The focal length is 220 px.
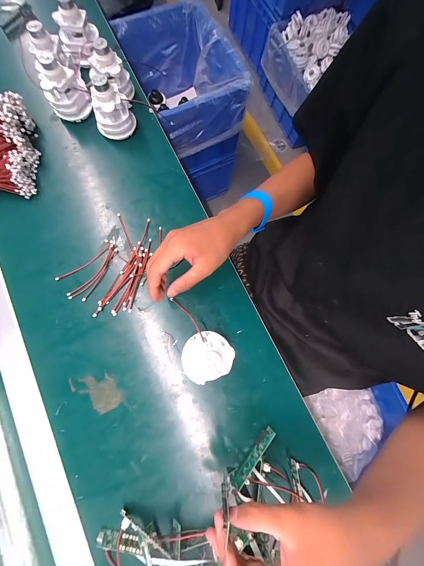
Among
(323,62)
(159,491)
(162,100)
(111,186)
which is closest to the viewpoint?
(159,491)

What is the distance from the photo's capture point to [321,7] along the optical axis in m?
1.128

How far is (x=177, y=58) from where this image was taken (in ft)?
3.071

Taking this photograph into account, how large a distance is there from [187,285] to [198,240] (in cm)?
5.9

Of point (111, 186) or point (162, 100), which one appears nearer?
point (111, 186)

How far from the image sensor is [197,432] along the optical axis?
1.067 ft

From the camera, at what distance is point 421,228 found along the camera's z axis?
0.194m

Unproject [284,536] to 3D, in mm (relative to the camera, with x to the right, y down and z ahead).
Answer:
(65, 229, 201)

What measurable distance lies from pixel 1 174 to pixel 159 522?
565 mm

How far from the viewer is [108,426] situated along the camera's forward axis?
1.052ft

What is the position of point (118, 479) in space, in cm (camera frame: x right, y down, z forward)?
(-12.8, 27.0, 30.6)

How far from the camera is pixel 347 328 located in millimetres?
288

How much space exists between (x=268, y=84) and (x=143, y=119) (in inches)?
60.66

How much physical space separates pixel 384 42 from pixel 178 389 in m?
0.437

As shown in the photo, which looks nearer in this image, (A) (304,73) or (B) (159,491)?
(B) (159,491)

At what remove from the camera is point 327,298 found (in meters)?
0.288

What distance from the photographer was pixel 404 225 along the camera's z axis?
0.201m

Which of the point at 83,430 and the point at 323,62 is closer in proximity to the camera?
the point at 83,430

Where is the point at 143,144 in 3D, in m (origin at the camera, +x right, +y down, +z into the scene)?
(-0.134, -0.272, 0.437)

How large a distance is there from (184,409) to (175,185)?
1.255 feet

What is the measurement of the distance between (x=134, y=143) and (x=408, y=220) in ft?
1.498

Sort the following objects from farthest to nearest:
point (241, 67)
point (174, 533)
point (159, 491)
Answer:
1. point (241, 67)
2. point (159, 491)
3. point (174, 533)

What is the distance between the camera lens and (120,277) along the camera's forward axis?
1.202ft
